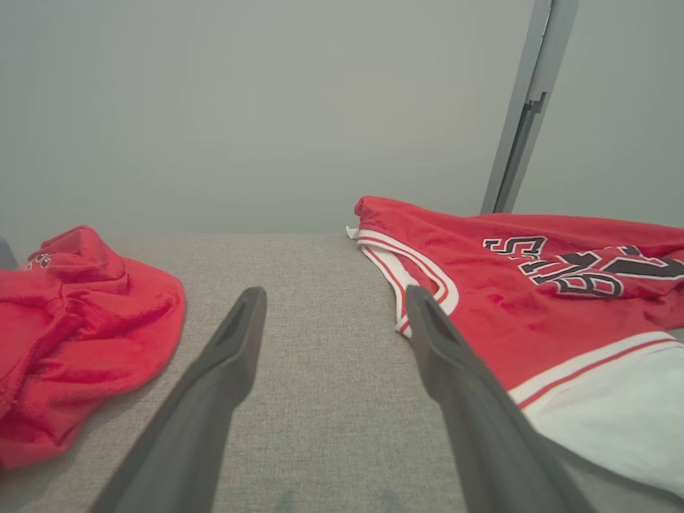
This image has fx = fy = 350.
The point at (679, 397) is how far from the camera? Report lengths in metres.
Approximately 0.18 m
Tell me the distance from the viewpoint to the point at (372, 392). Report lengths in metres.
Approximately 0.21 m
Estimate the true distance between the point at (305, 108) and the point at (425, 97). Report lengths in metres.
Approximately 0.20 m
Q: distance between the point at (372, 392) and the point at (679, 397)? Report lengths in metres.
Approximately 0.17 m
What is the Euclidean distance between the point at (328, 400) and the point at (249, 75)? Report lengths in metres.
Approximately 0.52 m
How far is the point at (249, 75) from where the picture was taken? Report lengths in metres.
Approximately 0.55 m
